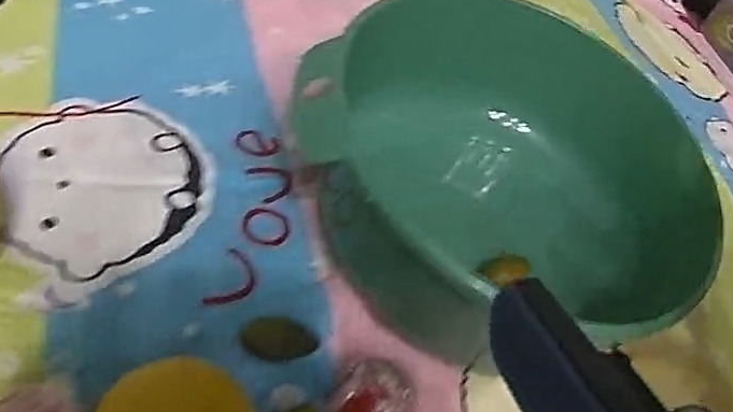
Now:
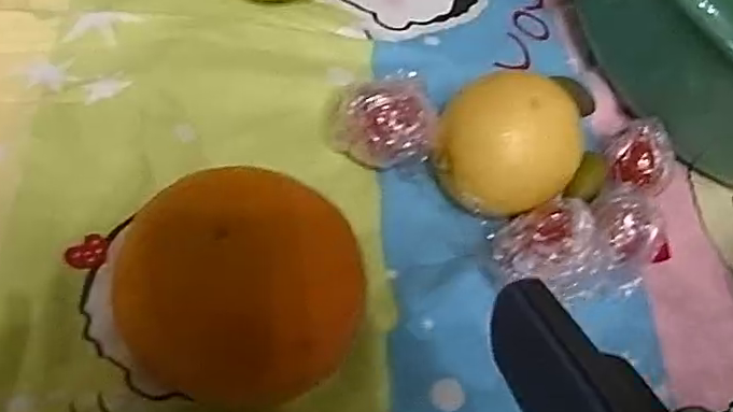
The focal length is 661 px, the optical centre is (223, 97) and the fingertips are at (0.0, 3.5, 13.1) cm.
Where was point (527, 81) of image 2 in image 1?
[188, 369]
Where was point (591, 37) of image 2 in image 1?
[334, 236]
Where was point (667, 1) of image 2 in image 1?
[389, 224]
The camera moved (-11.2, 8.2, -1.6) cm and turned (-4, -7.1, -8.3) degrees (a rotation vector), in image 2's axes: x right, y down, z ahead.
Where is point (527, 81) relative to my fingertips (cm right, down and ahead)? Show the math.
Match in image 1: (188, 369)
Lens distortion: too large to triangulate
Depth by eye ≈ 21.4 cm
Right of the camera ≈ 10.7 cm
Down from the camera ≈ -0.6 cm
Offset = (right, down, depth) − fingertips = (10.7, -0.6, 21.4) − (0.0, 3.5, 13.1) = (10.7, -4.1, 8.3) cm
If I closed now, would that point be between the fingertips? no
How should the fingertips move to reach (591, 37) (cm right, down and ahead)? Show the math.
Match in image 1: (334, 236)
Lens distortion: too large to triangulate
Depth by eye ≈ 29.7 cm
Right of the camera ≈ 18.7 cm
Down from the camera ≈ -3.1 cm
Offset = (right, down, depth) − fingertips = (18.7, -3.1, 29.7) − (0.0, 3.5, 13.1) = (18.7, -6.6, 16.6) cm
If I closed now, would that point be between the fingertips? no
